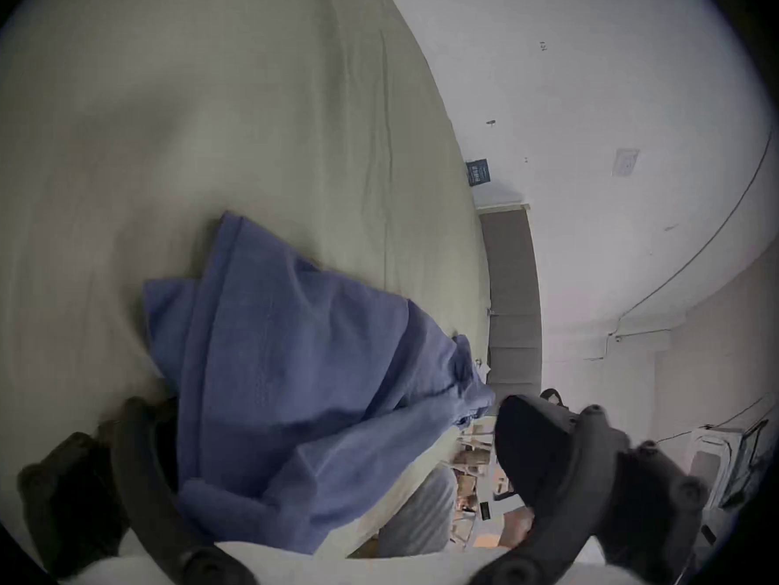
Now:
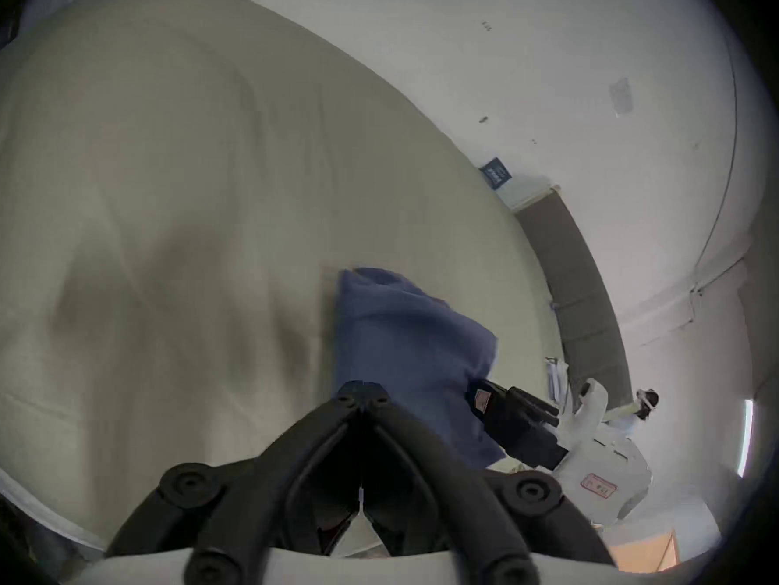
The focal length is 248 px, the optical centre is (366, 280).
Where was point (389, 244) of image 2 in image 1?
[406, 246]
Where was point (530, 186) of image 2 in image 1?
[503, 195]
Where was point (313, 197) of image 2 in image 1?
[359, 179]
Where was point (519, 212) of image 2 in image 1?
[483, 214]
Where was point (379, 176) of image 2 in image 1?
[408, 163]
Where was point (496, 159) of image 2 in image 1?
[484, 160]
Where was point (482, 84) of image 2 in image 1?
[506, 91]
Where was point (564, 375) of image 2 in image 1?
[483, 377]
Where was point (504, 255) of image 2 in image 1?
[468, 259]
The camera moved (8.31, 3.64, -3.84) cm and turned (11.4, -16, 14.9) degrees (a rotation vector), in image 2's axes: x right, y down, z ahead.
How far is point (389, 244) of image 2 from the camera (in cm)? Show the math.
Match in image 1: (406, 246)
Lens distortion: small
Without the rotation = (406, 246) rotated by (-11.4, 16, -14.9) degrees = (476, 275)
Disparity in x = 476 - 389 = 87 px
Pixels from centre = 476 - 366 = 110 px
Depth = (focal length × move right - pixels from centre × move ahead) / disparity = (248 × 8.31 - 110 × (-3.84)) / 87 = (2060.88 - (-422.4)) / 87 = 2483.28 / 87 = 28.5 cm
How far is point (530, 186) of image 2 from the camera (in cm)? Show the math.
Match in image 1: (503, 195)
Lens distortion: too large to triangulate
Estimated depth ≈ 115.5 cm
